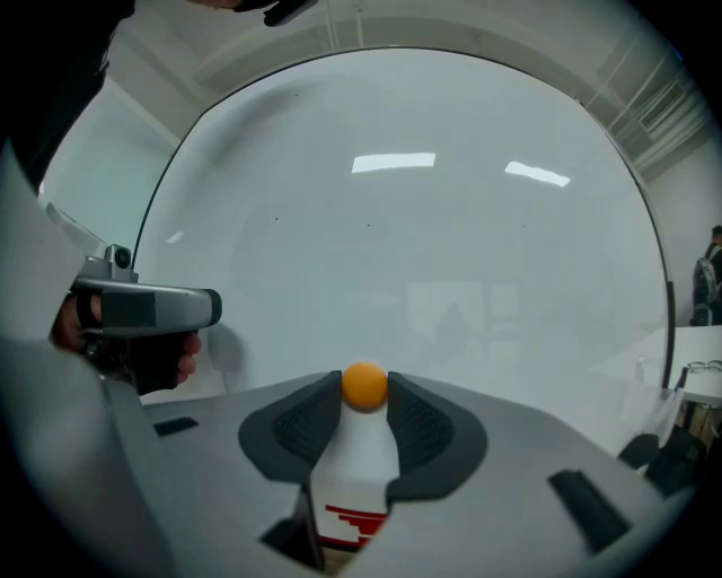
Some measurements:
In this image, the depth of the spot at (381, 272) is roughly 121 mm.
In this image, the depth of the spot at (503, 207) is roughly 114 mm.
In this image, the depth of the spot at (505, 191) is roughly 116 mm.
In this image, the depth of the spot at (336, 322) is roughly 121 mm.
